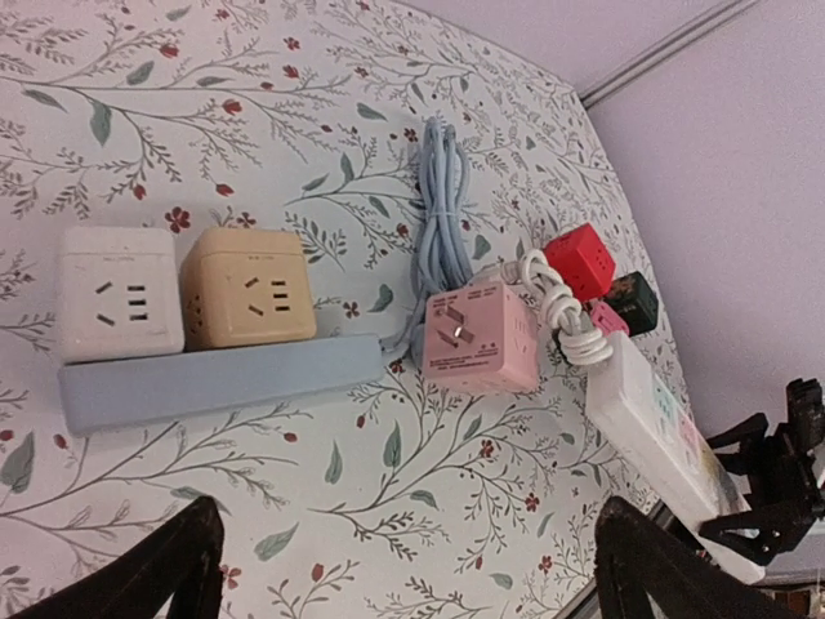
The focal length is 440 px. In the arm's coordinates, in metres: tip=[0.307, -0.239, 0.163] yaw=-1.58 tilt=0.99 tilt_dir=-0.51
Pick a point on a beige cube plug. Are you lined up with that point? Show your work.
Beige cube plug: at (245, 283)
Going straight down, the gripper lands at: (232, 490)
Offset right in the picture ≈ -0.019 m, after correcting for the viewing angle (in raw pixels, the point is right of the landing spot)
Offset up in the picture ≈ 0.099 m
Picture right, in the arm's axes = (cos(yaw), sin(yaw)) = (cos(-1.58), sin(-1.58)) = (-0.009, -1.000)
Picture up, in the arm's axes = (-sin(yaw), cos(yaw)) = (1.000, -0.009)
Move = offset right × picture right + offset up × picture up = -0.019 × (-0.009, -1.000) + 0.099 × (1.000, -0.009) = (0.099, 0.018) m
Target = tip + move = (0.307, -0.239) + (0.099, 0.018) = (0.406, -0.221) m
Length of the move = √(0.099² + 0.018²) = 0.101 m
Lined up (within 0.02 m)? 0.101 ≥ 0.02, so no
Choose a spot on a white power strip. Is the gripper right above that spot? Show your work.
White power strip: at (632, 405)
Going straight down, the gripper lands at: (232, 490)
Offset right in the picture ≈ 0.194 m
Offset up in the picture ≈ 0.048 m
Picture right, in the arm's axes = (cos(yaw), sin(yaw)) = (cos(-1.58), sin(-1.58)) = (-0.009, -1.000)
Picture up, in the arm's axes = (-sin(yaw), cos(yaw)) = (1.000, -0.009)
Move = offset right × picture right + offset up × picture up = 0.194 × (-0.009, -1.000) + 0.048 × (1.000, -0.009) = (0.046, -0.194) m
Target = tip + move = (0.307, -0.239) + (0.046, -0.194) = (0.353, -0.433) m
Length of the move = √(0.046² + (-0.194)²) = 0.199 m
Lined up (within 0.02 m)? 0.199 ≥ 0.02, so no
